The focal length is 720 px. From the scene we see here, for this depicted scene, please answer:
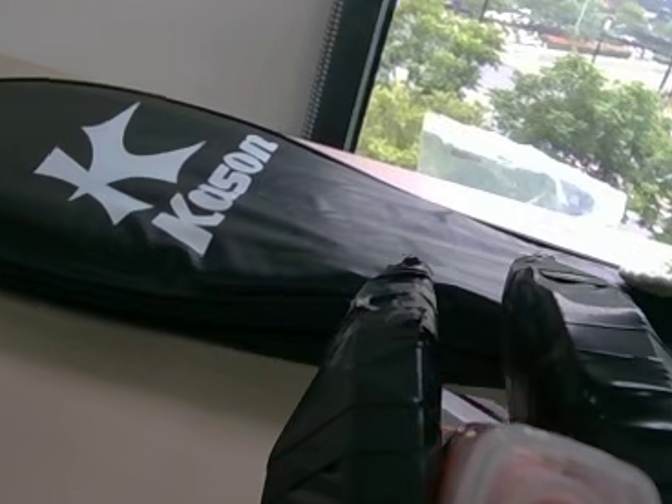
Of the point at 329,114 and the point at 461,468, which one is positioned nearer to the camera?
the point at 461,468

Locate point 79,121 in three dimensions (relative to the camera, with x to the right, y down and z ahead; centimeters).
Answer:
(-13.1, -6.7, 37.7)

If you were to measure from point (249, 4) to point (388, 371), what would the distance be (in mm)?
605

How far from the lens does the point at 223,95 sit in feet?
2.136

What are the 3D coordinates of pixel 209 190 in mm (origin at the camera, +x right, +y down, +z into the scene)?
(-58, -29, 338)

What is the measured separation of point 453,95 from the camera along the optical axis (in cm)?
79.9

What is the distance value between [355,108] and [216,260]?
432mm

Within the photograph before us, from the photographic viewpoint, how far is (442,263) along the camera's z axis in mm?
321

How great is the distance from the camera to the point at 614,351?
6.5 cm

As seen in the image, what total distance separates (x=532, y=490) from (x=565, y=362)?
14 mm

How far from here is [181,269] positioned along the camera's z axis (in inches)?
11.26

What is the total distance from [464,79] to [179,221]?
0.555m

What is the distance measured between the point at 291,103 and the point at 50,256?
0.399m

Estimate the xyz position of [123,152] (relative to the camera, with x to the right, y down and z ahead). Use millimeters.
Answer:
(-102, -49, 356)

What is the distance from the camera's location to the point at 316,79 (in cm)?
64.8

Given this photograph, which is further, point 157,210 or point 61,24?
point 61,24

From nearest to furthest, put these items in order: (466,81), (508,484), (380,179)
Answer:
(508,484) < (380,179) < (466,81)

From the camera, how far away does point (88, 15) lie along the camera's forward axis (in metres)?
0.630

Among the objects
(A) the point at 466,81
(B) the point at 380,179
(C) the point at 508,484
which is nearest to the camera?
(C) the point at 508,484

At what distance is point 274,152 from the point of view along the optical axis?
394 mm

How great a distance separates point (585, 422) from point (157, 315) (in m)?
0.247

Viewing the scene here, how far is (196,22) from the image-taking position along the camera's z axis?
629mm

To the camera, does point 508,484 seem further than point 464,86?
No
